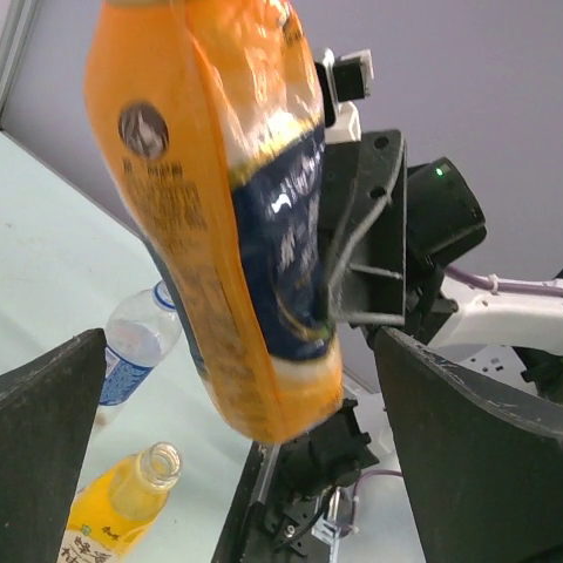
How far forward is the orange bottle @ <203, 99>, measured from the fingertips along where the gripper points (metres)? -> approximately 0.018 metres
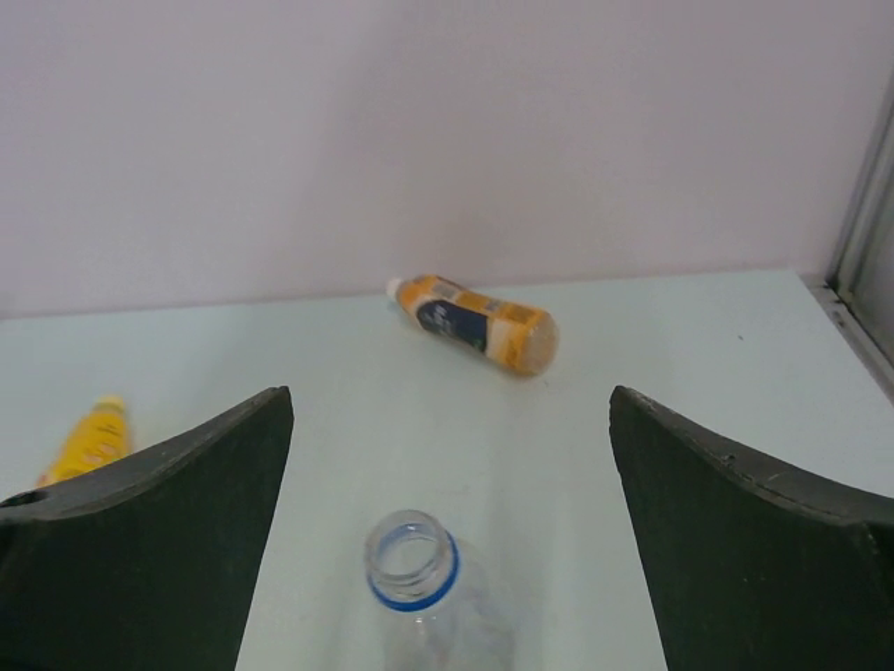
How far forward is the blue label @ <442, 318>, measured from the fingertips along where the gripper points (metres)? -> approximately 0.304 metres
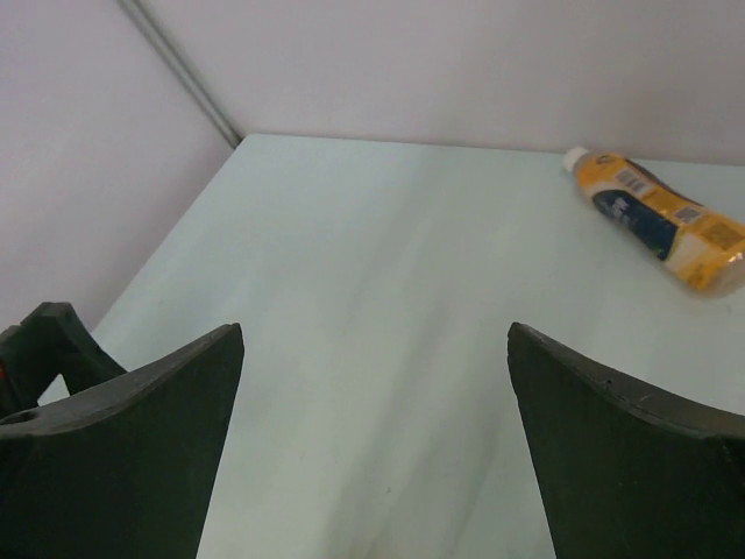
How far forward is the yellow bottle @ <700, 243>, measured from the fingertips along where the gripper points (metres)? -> approximately 0.190 metres
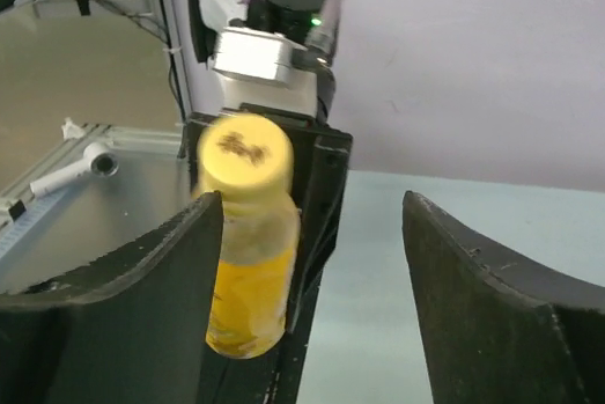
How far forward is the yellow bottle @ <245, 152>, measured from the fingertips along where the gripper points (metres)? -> approximately 0.025 metres
